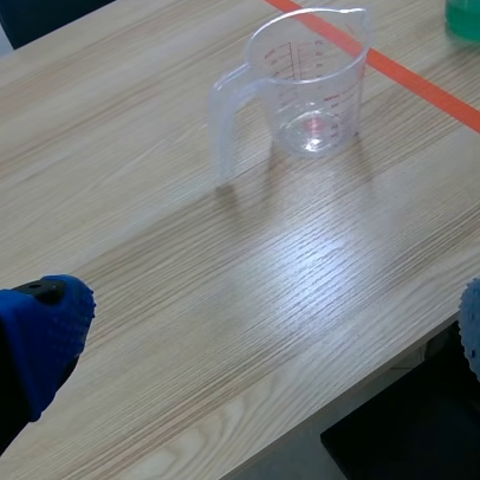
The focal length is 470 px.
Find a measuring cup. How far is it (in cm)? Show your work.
Position in the image: (305, 82)
Edges: (210, 109), (363, 69)
Span in the image = √((363 − 210)² + (109 − 69)²) = 158 px
Real span ≈ 11.4 cm
Distance from the camera = focal length × real span ÷ span in the image = 470 × 11.4 ÷ 158 = 33.9 cm
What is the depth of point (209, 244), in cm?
36.5
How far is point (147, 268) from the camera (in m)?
0.363
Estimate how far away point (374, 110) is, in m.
0.412
